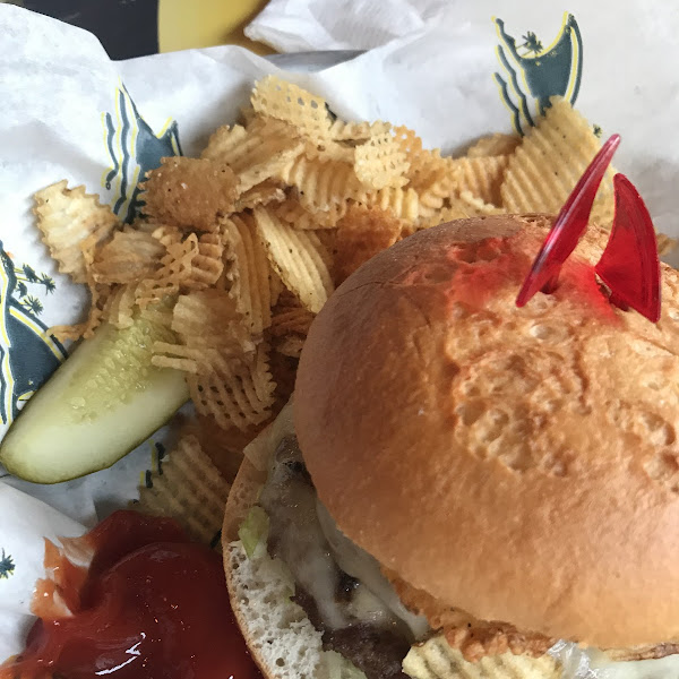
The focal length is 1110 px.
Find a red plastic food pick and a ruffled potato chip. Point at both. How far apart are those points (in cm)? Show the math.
Red plastic food pick: pixel (568, 225), depth ≈ 25.0 cm
Ruffled potato chip: pixel (555, 165), depth ≈ 40.7 cm
Difference in the image plane ≈ 4.7 cm
Depth difference = 40.7 - 25.0 = 15.7 cm
Straight-line distance = √(difference in the image plane² + depth difference²) = √(4.7² + 15.7²) = 16.4 cm
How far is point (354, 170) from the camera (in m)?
0.386
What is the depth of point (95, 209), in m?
0.378
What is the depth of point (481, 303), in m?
0.273
